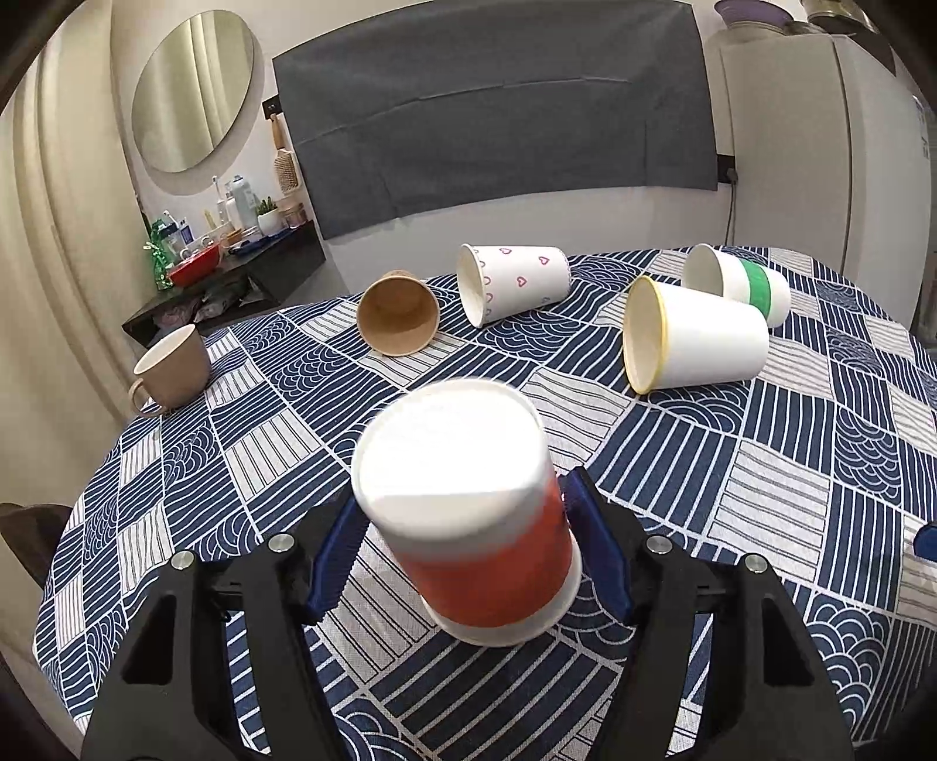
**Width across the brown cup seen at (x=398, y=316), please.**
71 millimetres

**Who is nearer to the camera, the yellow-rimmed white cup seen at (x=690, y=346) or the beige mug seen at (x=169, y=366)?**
the yellow-rimmed white cup

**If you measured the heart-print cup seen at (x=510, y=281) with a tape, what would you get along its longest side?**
108 millimetres

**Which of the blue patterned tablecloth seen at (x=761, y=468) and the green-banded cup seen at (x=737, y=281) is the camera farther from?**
the green-banded cup

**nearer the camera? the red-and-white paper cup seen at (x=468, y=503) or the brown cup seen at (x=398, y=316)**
the red-and-white paper cup

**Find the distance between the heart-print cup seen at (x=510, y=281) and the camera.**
288 millimetres

